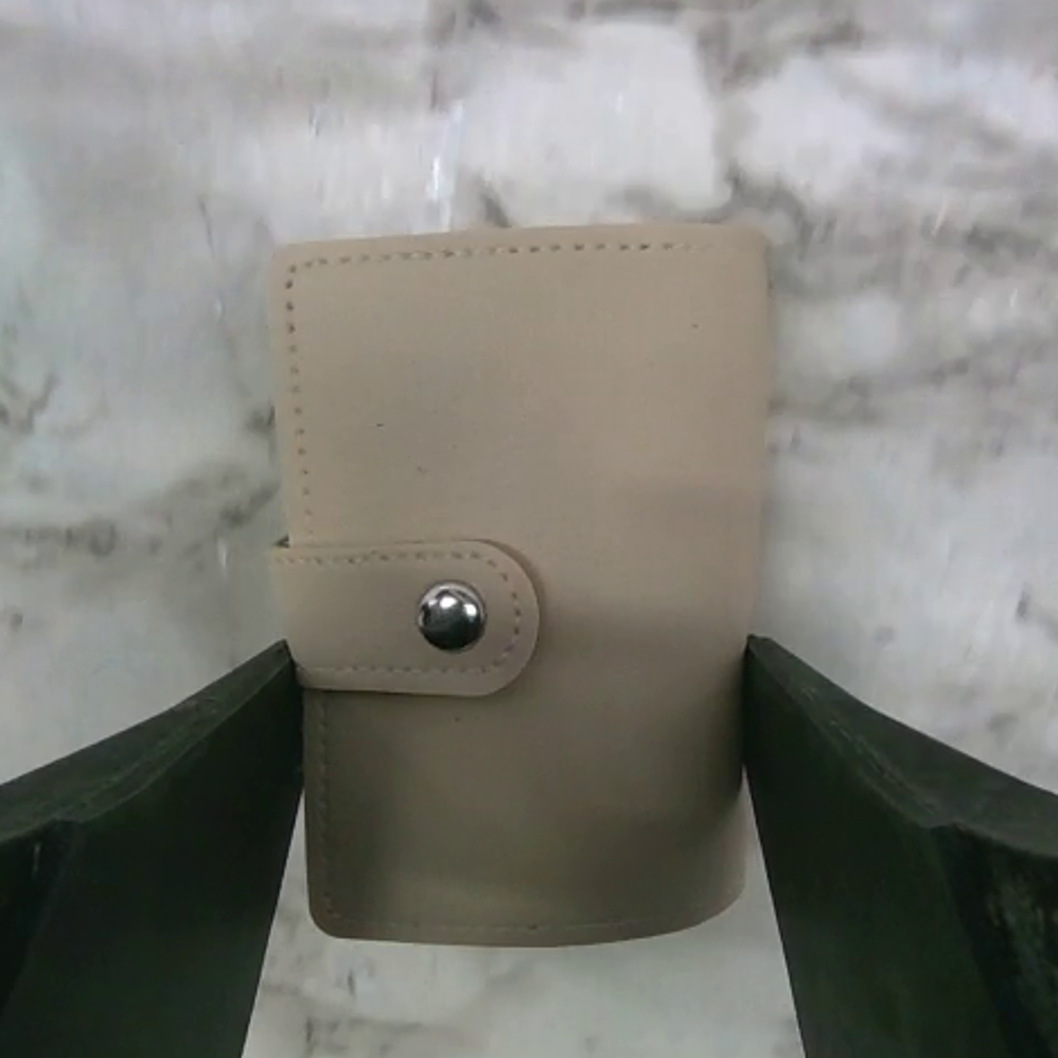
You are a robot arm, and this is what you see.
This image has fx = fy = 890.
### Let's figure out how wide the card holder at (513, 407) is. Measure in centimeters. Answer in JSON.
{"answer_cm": 7.2}

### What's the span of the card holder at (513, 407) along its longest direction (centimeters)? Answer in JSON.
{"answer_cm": 10.8}

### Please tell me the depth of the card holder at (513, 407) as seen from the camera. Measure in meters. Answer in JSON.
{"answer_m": 0.126}

